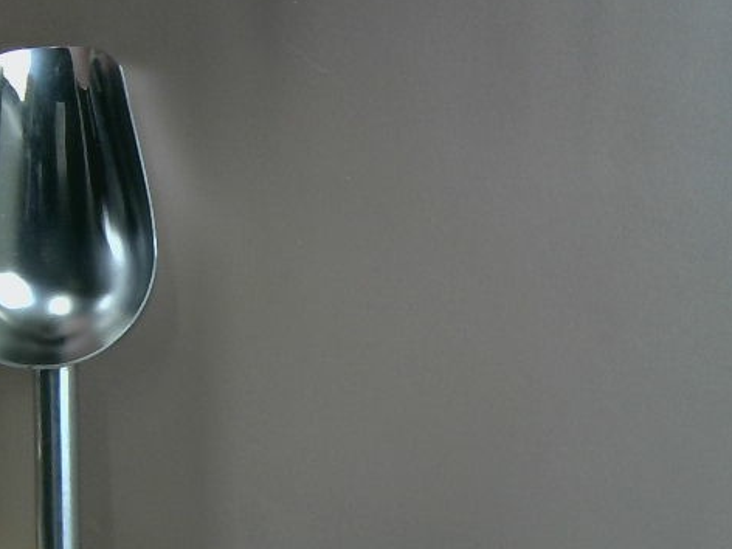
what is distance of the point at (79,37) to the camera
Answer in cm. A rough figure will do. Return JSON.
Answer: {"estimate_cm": 34}
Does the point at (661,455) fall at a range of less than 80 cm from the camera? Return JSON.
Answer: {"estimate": true}
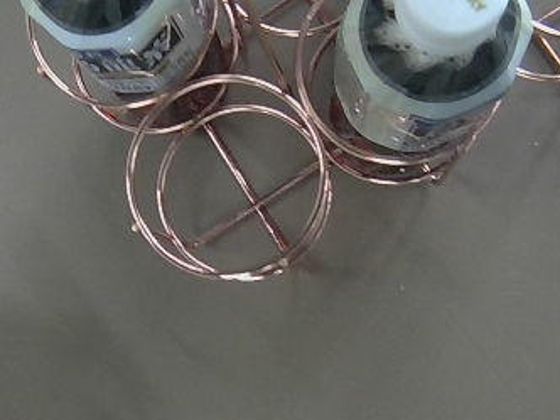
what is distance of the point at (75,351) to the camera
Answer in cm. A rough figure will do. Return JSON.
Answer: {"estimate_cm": 43}
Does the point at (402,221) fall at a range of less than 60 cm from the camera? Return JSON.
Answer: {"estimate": true}
